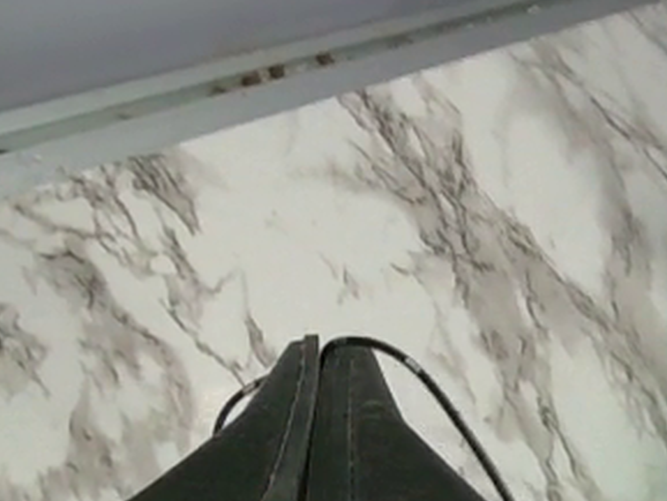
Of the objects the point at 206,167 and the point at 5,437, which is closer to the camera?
the point at 5,437

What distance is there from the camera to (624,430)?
1.305ft

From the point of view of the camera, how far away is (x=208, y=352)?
0.340m

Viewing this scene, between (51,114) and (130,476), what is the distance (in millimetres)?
165

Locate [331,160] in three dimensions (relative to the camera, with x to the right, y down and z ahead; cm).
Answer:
(-0.1, -4.1, 41.1)

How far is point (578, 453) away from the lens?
0.382 m

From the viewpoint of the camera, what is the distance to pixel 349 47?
19.20 inches

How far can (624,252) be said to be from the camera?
457mm

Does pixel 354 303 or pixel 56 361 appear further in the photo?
pixel 354 303

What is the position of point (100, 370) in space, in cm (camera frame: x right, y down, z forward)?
(-8.2, 4.2, 32.0)

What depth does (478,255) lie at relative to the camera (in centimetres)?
41.7

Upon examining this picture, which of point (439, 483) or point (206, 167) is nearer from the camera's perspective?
point (439, 483)

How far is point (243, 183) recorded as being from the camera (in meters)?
0.385

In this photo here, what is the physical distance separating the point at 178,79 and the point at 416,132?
116mm

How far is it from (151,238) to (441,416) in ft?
0.445

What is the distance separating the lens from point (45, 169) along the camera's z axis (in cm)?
36.3

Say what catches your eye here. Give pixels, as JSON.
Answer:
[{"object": "black wire", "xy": [439, 398]}]

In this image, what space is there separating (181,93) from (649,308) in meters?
0.250
